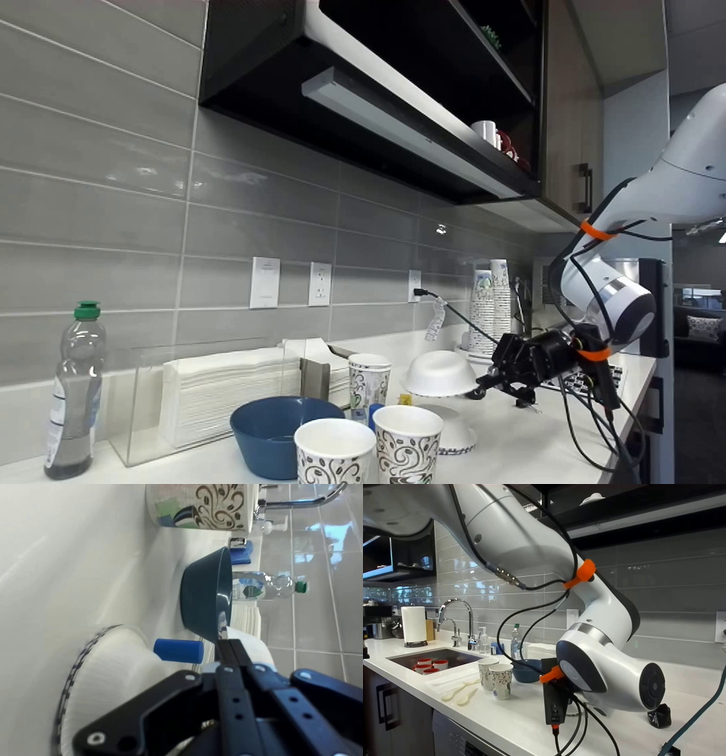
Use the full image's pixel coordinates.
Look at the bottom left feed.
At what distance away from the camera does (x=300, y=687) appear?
0.12m

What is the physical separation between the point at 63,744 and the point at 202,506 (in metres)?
0.26

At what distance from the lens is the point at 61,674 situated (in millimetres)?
202

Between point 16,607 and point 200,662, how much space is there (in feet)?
0.76

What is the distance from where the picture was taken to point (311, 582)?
856 mm

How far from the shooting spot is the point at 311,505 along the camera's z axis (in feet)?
3.35

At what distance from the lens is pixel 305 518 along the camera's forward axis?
3.524 feet

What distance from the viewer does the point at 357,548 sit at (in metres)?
0.91

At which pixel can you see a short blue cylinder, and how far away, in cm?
(178, 650), 35.1 cm

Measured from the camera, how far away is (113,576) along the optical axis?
10.37 inches

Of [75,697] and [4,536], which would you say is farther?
[75,697]

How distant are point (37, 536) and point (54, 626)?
60mm

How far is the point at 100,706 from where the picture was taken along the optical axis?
209 mm

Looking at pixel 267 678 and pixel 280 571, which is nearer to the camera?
pixel 267 678

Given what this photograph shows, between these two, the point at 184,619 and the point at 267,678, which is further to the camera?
the point at 184,619

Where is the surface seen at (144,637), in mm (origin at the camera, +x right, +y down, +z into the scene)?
(-45, 21, 334)

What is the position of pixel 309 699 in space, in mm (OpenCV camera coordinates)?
(52, 33, 113)

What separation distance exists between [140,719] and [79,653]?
144 millimetres
